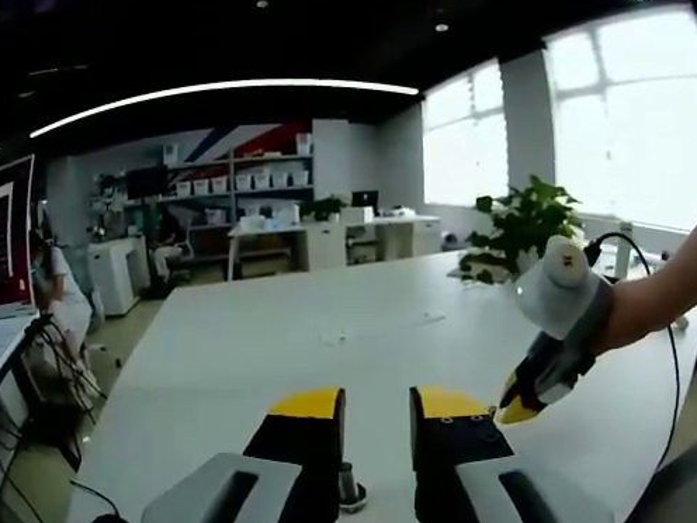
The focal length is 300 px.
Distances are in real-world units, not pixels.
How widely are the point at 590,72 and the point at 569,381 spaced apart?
9.887 ft

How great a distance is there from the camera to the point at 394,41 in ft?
9.975

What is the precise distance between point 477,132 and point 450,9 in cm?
169.1

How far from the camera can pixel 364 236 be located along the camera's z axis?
16.078 feet

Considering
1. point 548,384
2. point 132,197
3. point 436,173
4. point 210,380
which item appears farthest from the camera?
point 436,173

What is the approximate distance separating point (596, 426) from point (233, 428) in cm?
50.3

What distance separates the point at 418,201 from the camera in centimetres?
491.5

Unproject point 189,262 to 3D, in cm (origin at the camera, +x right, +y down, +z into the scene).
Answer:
(-284.1, 2.2, 475.5)

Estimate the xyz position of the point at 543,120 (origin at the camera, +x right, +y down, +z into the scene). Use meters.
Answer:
(1.921, -1.422, 2.264)

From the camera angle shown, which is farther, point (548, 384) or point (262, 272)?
point (262, 272)

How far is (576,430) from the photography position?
0.258 metres

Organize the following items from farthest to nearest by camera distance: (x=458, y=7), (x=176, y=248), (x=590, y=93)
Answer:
1. (x=176, y=248)
2. (x=458, y=7)
3. (x=590, y=93)

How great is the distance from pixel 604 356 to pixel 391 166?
18.729 ft

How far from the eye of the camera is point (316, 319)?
728mm

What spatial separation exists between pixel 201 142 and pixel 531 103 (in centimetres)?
576.0

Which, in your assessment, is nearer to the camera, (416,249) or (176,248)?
(416,249)

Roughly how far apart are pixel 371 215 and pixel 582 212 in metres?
2.306

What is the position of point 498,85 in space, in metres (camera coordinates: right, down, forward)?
(1.789, -2.168, 2.837)

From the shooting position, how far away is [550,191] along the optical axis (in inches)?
32.65

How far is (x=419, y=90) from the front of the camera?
4302mm

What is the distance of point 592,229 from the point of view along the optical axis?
1.965 metres

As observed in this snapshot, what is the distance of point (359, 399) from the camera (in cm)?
41.5
